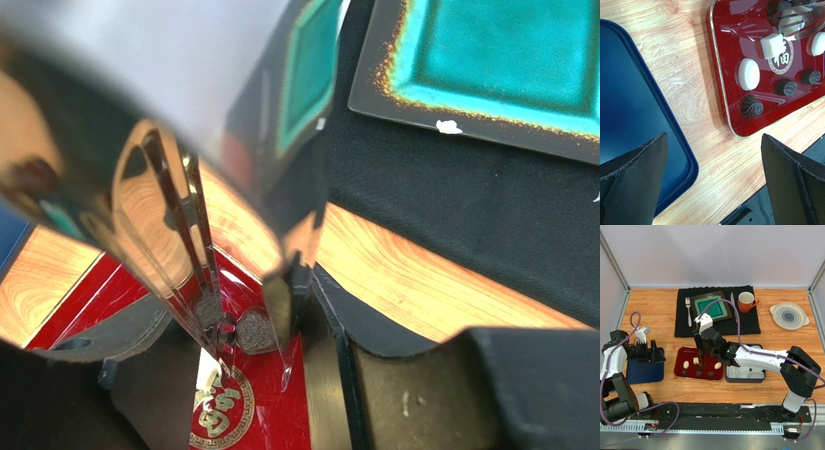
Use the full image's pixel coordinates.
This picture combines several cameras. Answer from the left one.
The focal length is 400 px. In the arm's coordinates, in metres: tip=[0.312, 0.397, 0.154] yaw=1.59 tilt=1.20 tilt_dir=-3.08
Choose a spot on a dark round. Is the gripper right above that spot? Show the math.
Dark round: pixel (255, 332)
Where the gripper would land: (268, 308)
Error right in the picture ≈ -0.008 m
Error up in the picture ≈ -0.016 m
Picture right, in the arm's axes = (cos(yaw), sin(yaw)) = (cos(1.59), sin(1.59)) = (-0.019, 1.000)
Picture up, in the arm's axes = (-sin(yaw), cos(yaw)) = (-1.000, -0.019)
Move = error right × picture right + error up × picture up = -0.008 × (-0.019, 1.000) + (-0.016) × (-1.000, -0.019) = (0.016, -0.008) m
Target = tip + move = (0.312, 0.397) + (0.016, -0.008) = (0.328, 0.389) m
Distance to move = √(0.016² + (-0.008)²) = 0.018 m
Lined up (within 0.02 m)? 0.018 < 0.02, so yes
